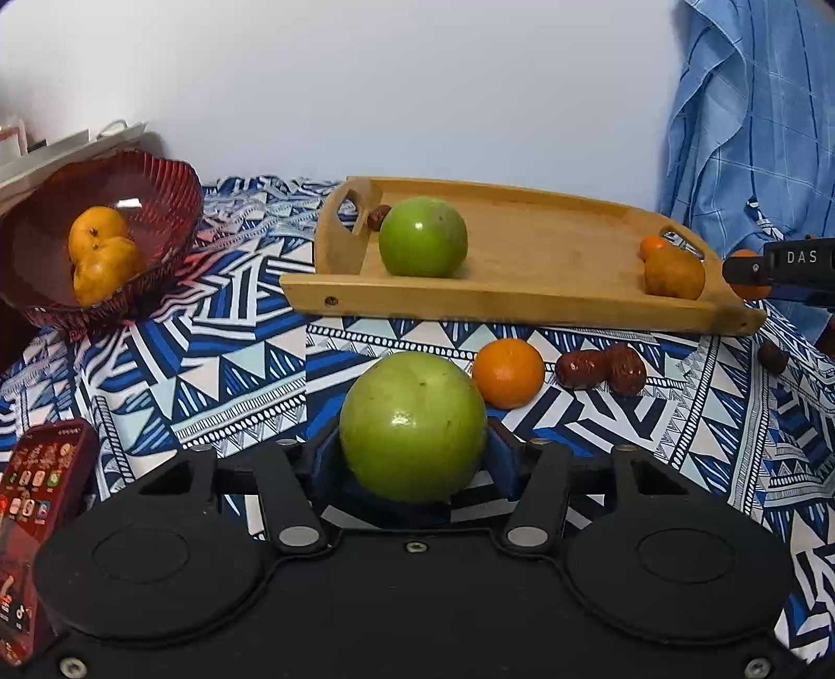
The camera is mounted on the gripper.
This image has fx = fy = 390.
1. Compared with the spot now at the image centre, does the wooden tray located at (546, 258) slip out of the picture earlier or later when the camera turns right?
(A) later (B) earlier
(A) later
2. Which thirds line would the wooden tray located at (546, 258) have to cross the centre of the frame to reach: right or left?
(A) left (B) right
(A) left
